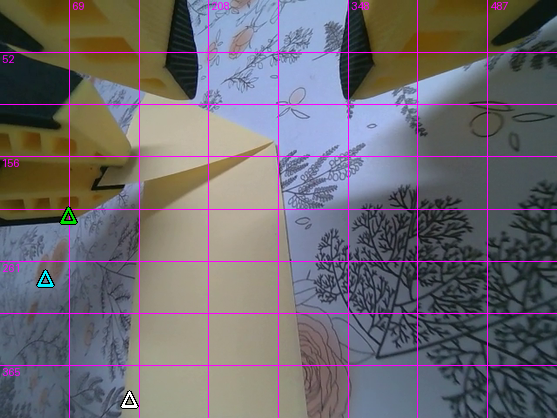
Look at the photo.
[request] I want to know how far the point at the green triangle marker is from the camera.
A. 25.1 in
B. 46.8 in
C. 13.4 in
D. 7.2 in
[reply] D. 7.2 in
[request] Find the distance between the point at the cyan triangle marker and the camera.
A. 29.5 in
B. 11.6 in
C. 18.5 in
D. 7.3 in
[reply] B. 11.6 in
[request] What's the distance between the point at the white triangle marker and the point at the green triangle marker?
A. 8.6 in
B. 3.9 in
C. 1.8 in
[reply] B. 3.9 in
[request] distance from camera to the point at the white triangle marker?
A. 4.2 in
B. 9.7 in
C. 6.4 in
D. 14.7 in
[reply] C. 6.4 in
